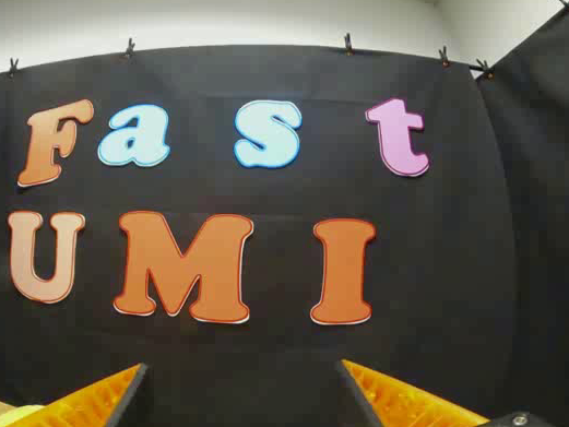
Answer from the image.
Need depth of the spot at pixel 453,95 from the camera.
(a) 1517 millimetres (b) 2137 millimetres (c) 1077 millimetres
c
From the camera's viewpoint, is the spot at pixel 287,34 closer in than the spot at pixel 538,253?
(a) No (b) Yes
a
Which sits closer to the camera, the spot at pixel 175,340 or the spot at pixel 165,67, in this frame?
(a) the spot at pixel 165,67 (b) the spot at pixel 175,340
b
does the spot at pixel 451,79 exceed 500 millimetres in distance from the camera
(a) Yes (b) No
a
Checking: how far is the spot at pixel 287,34 from the spot at pixel 393,239?
(a) 1460 millimetres (b) 829 millimetres (c) 2571 millimetres
a
What's the distance from my viewpoint to the spot at pixel 393,239?
(a) 917 millimetres (b) 2466 millimetres (c) 1504 millimetres
a
